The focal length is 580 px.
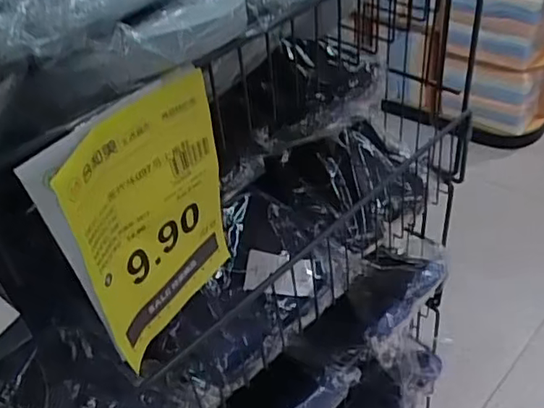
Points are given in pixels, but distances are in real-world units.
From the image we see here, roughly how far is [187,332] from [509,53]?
194.7cm

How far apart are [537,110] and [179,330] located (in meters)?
2.27

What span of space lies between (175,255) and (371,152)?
464 millimetres

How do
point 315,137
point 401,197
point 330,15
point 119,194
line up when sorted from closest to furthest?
point 119,194
point 330,15
point 315,137
point 401,197

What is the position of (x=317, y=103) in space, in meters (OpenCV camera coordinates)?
(0.057, -0.126, 0.722)

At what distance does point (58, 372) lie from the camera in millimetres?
527

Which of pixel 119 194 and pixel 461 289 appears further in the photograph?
pixel 461 289

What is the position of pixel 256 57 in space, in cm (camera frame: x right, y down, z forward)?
(-1.2, -11.7, 46.3)

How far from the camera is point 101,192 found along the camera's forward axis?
1.238ft

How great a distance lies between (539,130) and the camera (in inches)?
99.62

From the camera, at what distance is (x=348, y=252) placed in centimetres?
75.1

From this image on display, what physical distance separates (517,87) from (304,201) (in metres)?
1.77

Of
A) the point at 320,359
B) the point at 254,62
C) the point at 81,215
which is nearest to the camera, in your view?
the point at 81,215

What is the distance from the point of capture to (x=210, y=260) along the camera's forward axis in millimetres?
518

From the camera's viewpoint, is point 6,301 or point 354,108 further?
point 354,108

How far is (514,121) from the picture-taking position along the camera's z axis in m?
2.39

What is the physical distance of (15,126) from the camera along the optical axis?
356 millimetres

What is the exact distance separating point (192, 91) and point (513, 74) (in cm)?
208.7

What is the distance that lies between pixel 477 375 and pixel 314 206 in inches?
59.18

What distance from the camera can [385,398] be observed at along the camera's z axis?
1.03m

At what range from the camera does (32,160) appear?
1.098 ft

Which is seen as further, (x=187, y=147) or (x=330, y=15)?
(x=330, y=15)

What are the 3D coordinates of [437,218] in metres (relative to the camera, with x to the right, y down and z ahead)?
(0.272, 0.023, 0.944)
